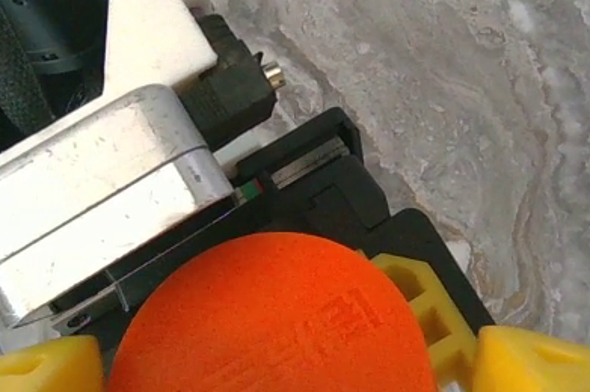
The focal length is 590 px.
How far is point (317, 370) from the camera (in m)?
0.082
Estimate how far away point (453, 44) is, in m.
0.423
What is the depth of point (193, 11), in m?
0.110
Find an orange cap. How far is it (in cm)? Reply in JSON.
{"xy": [270, 370], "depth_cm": 8.3}
